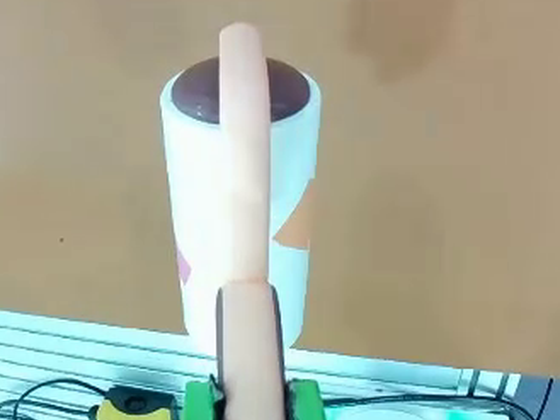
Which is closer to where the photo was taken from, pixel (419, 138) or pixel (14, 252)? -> pixel (419, 138)
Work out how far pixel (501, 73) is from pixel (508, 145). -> approx. 0.044 m
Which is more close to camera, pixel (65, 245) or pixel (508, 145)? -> pixel (508, 145)
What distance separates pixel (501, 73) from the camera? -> approx. 0.328 m
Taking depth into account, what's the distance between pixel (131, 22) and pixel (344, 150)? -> approx. 0.151 m
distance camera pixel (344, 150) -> approx. 0.372 m
